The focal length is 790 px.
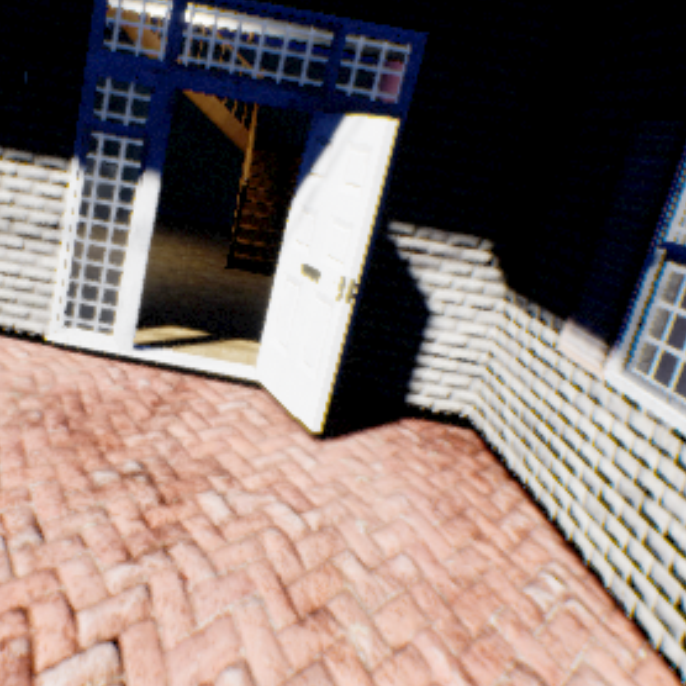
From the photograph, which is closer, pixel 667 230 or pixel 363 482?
pixel 667 230

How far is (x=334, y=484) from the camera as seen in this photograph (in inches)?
205

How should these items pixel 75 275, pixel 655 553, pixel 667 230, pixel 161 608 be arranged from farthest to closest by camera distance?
pixel 75 275 → pixel 667 230 → pixel 655 553 → pixel 161 608

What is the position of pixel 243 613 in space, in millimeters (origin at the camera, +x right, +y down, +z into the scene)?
(-462, 1209, 3483)

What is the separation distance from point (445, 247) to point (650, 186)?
1.91 m

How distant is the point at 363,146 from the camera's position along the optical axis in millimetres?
5529

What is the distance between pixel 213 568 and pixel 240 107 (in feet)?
43.7

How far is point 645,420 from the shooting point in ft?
15.2

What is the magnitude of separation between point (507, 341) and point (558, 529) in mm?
1814

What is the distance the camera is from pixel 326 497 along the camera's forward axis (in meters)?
4.99

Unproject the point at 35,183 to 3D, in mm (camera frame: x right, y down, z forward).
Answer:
(-2504, -1295, 6074)

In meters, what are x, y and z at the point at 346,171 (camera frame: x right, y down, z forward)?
(-0.02, -1.20, 5.72)

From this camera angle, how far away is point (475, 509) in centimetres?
547

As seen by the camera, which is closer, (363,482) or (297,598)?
(297,598)

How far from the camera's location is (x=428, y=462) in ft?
20.1

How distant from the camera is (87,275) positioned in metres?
9.01

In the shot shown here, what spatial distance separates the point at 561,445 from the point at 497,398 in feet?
3.89

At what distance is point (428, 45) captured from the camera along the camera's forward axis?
247 inches

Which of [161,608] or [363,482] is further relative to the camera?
[363,482]

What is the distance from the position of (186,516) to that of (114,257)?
6.93 m

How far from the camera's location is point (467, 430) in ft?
23.8

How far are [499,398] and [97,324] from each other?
3.58 metres

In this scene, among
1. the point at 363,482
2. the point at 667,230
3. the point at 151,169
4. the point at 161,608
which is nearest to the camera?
the point at 161,608
